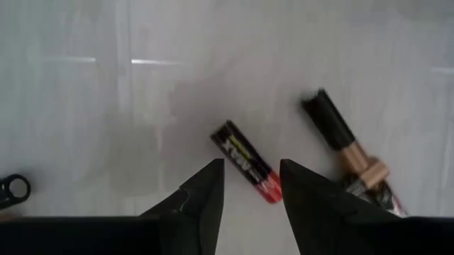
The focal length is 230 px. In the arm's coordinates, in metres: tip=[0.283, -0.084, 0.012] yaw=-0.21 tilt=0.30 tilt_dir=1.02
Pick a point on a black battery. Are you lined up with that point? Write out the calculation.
Black battery: at (248, 162)
Spot straight below the gripper: (249, 165)
Gap right in the picture ≈ 0.001 m
Gap up in the picture ≈ 0.001 m
Picture right, in the arm's axes = (cos(yaw), sin(yaw)) = (cos(-0.21), sin(-0.21)) = (0.978, -0.208)
Picture up, in the arm's axes = (-sin(yaw), cos(yaw)) = (0.208, 0.978)
Move = gap right · picture right + gap up · picture up = 0.001 · (0.978, -0.208) + 0.001 · (0.208, 0.978) = (0.001, 0.001) m
Goal = tip + move = (0.283, -0.084) + (0.001, 0.001) = (0.284, -0.083) m
Distance to move = √(0.001² + 0.001²) = 0.001 m
Lined up (within 0.02 m)? 0.001 < 0.02, so yes
